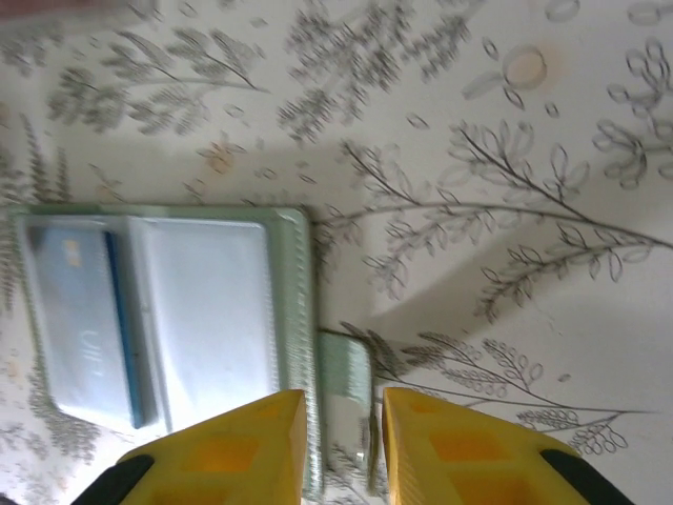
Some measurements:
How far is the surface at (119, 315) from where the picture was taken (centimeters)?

Roughly 16.3 cm.

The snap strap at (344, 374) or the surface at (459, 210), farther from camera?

The snap strap at (344, 374), it's more distant.

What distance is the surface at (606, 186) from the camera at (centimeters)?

Estimated at 9.5 cm.

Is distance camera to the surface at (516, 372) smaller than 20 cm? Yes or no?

Yes.

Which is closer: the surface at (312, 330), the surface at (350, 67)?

It looks like the surface at (350, 67) is nearer.

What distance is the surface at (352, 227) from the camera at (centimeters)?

12.4 cm.

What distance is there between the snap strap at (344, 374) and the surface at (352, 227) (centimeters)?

Just about 4.9 cm.

